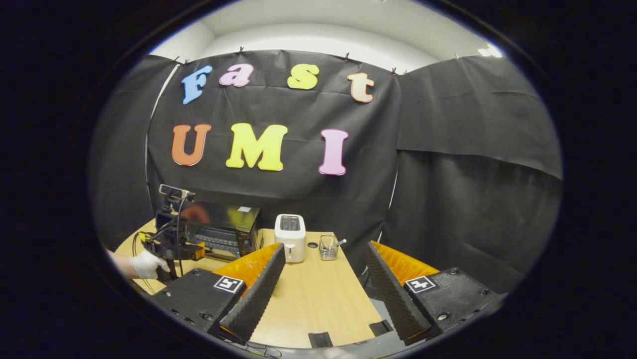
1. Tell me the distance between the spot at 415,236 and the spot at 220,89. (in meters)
1.639 meters
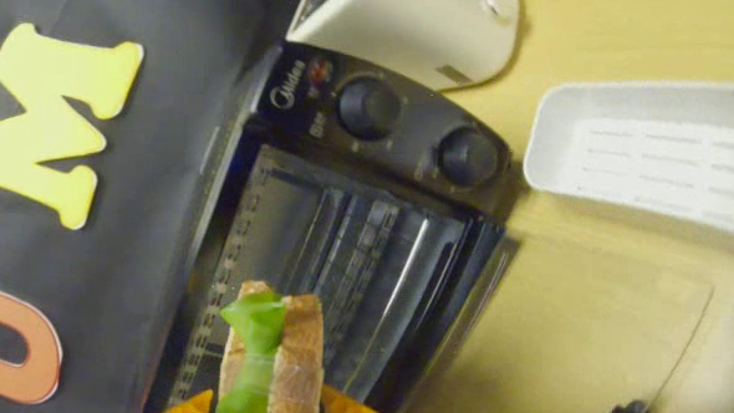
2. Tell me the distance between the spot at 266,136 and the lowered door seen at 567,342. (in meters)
0.228 meters
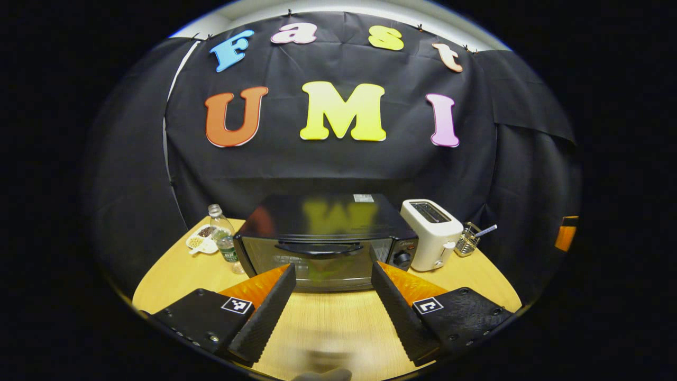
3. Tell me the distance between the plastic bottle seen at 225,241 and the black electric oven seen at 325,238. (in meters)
0.235 meters
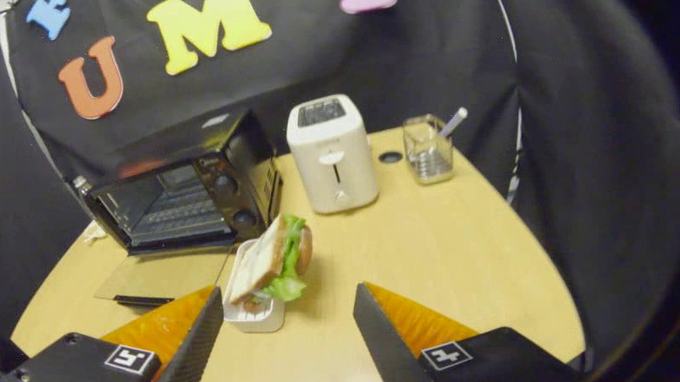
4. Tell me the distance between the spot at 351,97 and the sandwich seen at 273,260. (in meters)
0.653 meters
